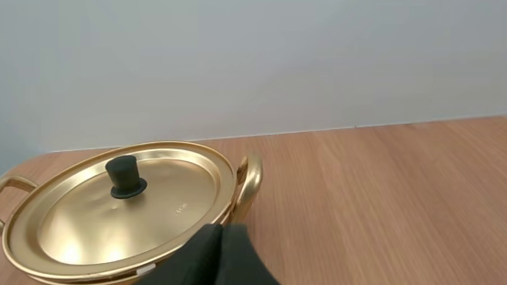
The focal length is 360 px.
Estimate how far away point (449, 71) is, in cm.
46.1
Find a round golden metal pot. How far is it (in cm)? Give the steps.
Pixel: (71, 235)
Opposite edges: (2, 243), (261, 180)
Size in the image = sqrt((261 - 2)^2 + (243 - 180)^2) = 267 px
Real size ≈ 17.2 cm
Distance = focal length * real size / size in the image = 360 * 17.2 / 267 = 23.2 cm
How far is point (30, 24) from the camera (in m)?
0.42
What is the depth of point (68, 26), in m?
0.42
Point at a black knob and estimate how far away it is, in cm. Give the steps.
Pixel: (129, 185)
Opposite edges: (122, 156), (130, 197)
Size in the image = sqrt((130 - 122)^2 + (197 - 156)^2) = 42 px
Real size ≈ 3.1 cm
Distance = focal length * real size / size in the image = 360 * 3.1 / 42 = 26.6 cm
